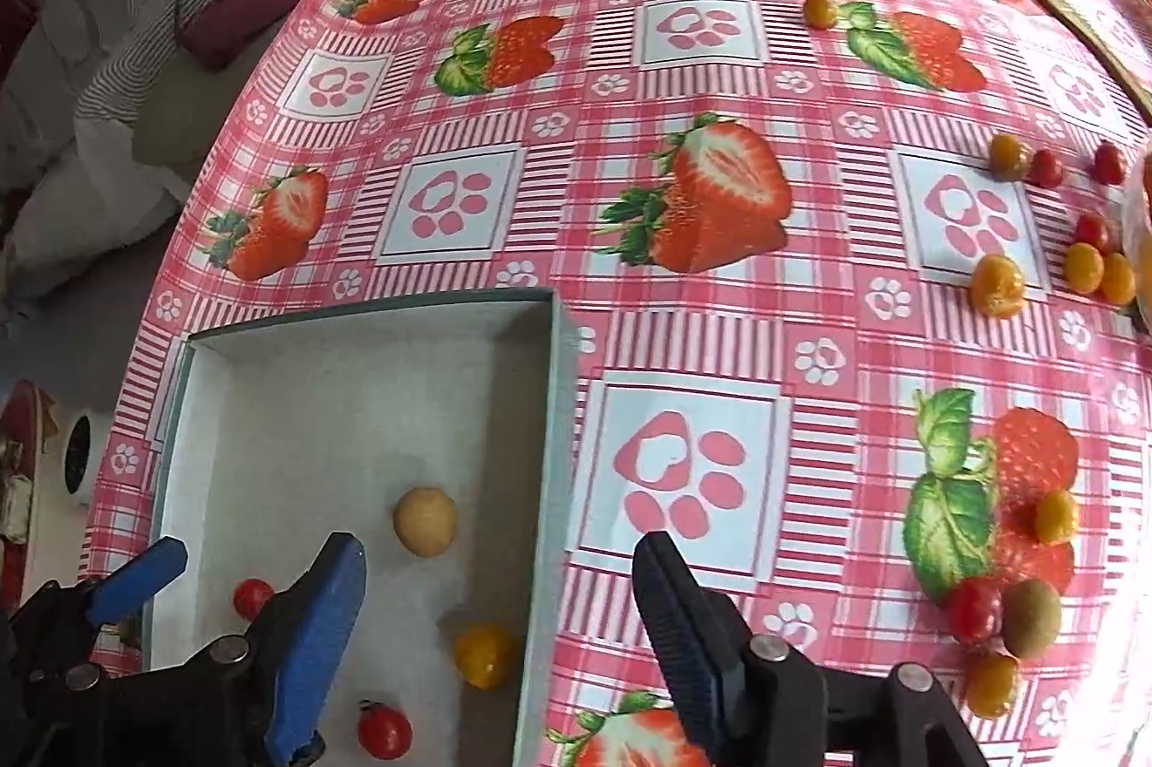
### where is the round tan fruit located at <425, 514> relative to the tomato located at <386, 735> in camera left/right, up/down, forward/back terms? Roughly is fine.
right: 2 cm / up: 8 cm / forward: 2 cm

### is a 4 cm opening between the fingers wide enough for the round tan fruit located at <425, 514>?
yes

